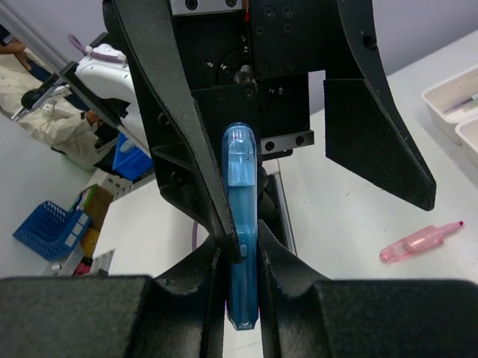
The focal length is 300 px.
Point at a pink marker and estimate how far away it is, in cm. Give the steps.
Location: (430, 236)
Opposite edges: (380, 258), (463, 223)
Size in pixels = sqrt((463 - 380)^2 + (258 - 223)^2) = 90 px
True size: about 11.8 cm
Depth = focal length * true size / size in pixels = 300 * 11.8 / 90 = 39.3 cm
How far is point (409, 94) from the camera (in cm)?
58.1
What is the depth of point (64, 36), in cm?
59.5
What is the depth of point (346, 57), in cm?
14.1
